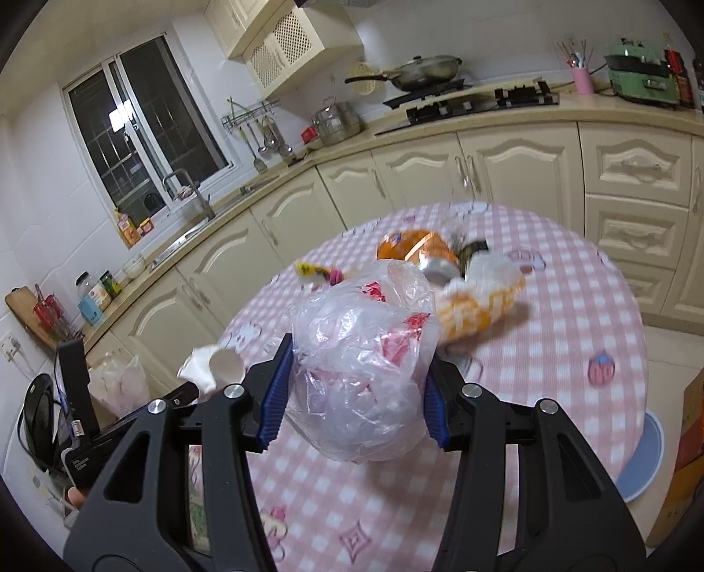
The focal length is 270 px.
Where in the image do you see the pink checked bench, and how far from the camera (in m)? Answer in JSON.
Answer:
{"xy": [572, 352], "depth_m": 0.159}

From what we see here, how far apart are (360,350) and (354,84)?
1736 millimetres

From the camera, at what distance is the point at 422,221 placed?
44.0 centimetres

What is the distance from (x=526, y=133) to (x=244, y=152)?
5.395ft

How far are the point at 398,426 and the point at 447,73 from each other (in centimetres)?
119.6

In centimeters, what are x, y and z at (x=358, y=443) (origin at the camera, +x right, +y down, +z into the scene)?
(0.2, 6.8, 9.2)

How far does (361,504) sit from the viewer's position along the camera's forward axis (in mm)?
142

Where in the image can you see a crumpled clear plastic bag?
[365, 374]

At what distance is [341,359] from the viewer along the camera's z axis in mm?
105

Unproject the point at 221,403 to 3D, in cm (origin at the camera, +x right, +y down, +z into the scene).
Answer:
(-4.0, 4.0, 6.8)

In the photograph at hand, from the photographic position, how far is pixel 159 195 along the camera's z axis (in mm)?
1362

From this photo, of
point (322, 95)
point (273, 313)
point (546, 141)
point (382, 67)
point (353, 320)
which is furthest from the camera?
point (322, 95)

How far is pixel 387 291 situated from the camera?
0.443 feet

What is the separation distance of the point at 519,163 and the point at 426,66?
0.547 m

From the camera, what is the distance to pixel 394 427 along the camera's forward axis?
9.1 centimetres

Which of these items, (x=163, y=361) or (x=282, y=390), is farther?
(x=163, y=361)

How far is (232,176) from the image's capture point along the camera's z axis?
159.6 cm

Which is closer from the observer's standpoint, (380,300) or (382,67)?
(380,300)

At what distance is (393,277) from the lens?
14.2 centimetres
